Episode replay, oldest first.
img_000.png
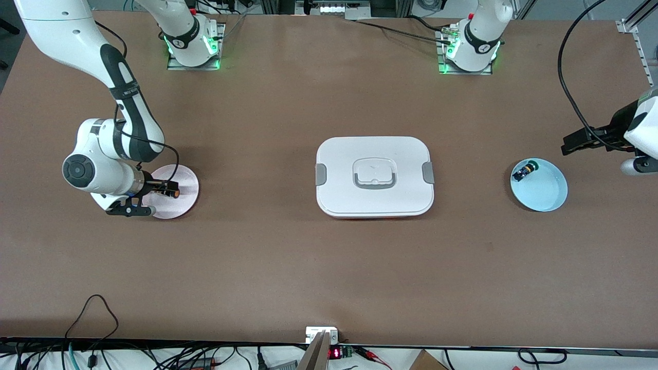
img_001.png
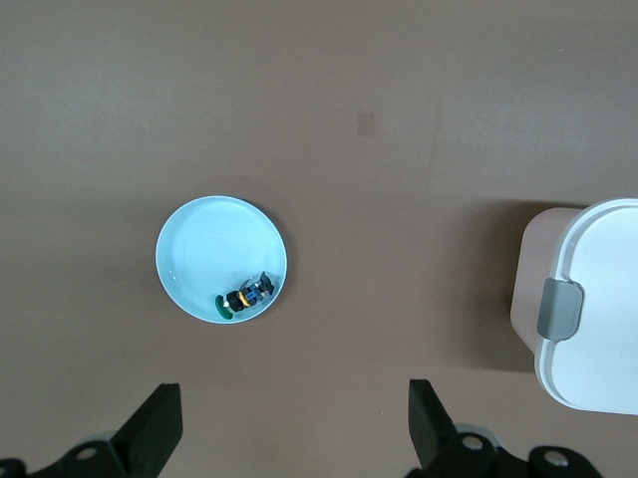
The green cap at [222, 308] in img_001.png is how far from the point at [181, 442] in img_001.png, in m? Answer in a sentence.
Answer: It comes to 0.261 m.
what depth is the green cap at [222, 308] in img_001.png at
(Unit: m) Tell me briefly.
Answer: About 0.535 m from the camera.
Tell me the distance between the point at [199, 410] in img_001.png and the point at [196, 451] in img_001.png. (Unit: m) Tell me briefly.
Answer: About 0.075 m.
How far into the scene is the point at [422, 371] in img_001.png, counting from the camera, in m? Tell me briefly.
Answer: Around 0.581 m.
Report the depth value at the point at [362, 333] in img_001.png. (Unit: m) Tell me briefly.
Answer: Roughly 0.572 m from the viewpoint.
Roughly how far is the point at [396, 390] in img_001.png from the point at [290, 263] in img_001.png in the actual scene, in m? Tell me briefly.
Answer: Somewhere around 0.255 m.
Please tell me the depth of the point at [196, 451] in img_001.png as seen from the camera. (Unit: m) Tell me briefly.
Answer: About 0.620 m.
